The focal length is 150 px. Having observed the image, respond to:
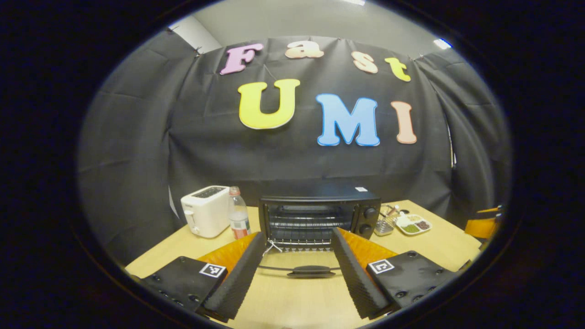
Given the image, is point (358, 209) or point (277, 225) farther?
point (277, 225)

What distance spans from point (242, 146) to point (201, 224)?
48.9 centimetres

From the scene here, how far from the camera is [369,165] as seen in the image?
0.73 metres

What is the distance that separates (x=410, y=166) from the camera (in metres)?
0.72

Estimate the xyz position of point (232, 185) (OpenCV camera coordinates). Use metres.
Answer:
(-0.340, 0.118, 0.770)

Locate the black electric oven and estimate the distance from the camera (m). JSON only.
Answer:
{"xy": [320, 214], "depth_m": 0.580}

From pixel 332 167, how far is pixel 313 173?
0.367ft

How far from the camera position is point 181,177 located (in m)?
0.75

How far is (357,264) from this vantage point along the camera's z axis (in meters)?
0.07

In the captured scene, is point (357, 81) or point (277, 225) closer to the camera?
point (277, 225)

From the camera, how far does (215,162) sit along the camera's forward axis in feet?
2.46

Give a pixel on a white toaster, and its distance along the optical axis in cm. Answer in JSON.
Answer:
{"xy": [206, 210], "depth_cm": 42.4}

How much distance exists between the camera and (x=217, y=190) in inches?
22.42

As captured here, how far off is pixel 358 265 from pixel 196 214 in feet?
1.69

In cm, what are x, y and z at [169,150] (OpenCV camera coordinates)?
(-82.5, -13.0, 70.6)

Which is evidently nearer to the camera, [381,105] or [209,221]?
[209,221]

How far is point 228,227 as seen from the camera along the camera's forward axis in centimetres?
54.5

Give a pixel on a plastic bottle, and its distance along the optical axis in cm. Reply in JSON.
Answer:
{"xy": [238, 219], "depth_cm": 40.3}

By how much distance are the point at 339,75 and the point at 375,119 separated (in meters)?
0.38

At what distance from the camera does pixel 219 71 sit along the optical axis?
0.70m
